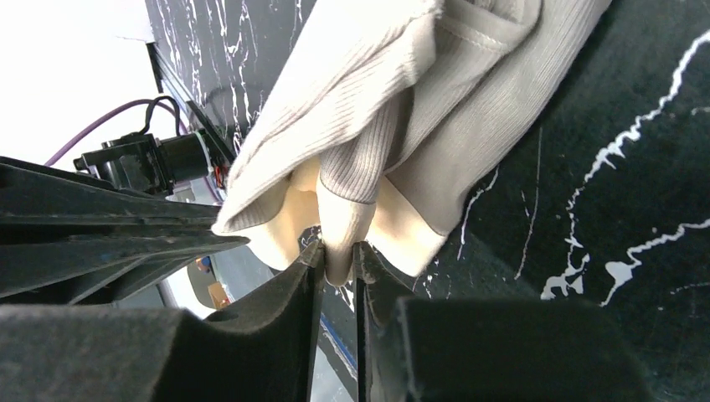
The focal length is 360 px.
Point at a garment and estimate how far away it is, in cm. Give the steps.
Position in the image: (393, 119)
Endpoints: (296, 44), (492, 166)
Apparent span = sqrt((492 - 296)^2 + (166 - 44)^2) = 231 px
Real span ≈ 8.1 cm
Distance = focal length * real span / apparent span = 360 * 8.1 / 231 = 12.6 cm
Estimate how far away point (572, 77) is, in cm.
10.5
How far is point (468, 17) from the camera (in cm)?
10.2
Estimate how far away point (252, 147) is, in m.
0.126
